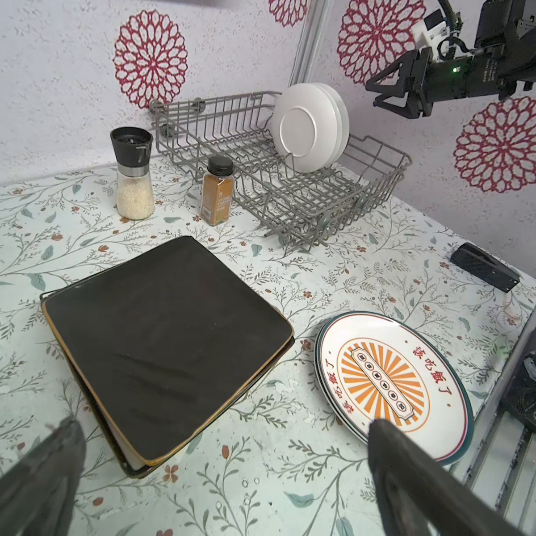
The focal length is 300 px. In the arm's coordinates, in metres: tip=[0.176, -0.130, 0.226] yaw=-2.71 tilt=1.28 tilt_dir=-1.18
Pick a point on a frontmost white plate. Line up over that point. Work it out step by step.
Frontmost white plate: at (385, 374)
Going straight down, the gripper lands: below the image
Error right in the image ≈ 0.231 m
Error up in the image ≈ 0.148 m
Image right, in the arm's axes = (cos(yaw), sin(yaw)) = (cos(-2.71), sin(-2.71)) = (-0.908, -0.418)
Image up, in the arm's axes = (-sin(yaw), cos(yaw)) = (0.418, -0.908)
Move = error right × image right + error up × image up = 0.231 × (-0.908, -0.418) + 0.148 × (0.418, -0.908) = (-0.148, -0.231) m
New position = tip + move = (0.176, -0.130) + (-0.148, -0.231) = (0.028, -0.361) m
Distance to move = √((-0.148)² + (-0.231)²) = 0.274 m
Lined up to begin with (within 0.02 m)? 0.274 ≥ 0.02, so no
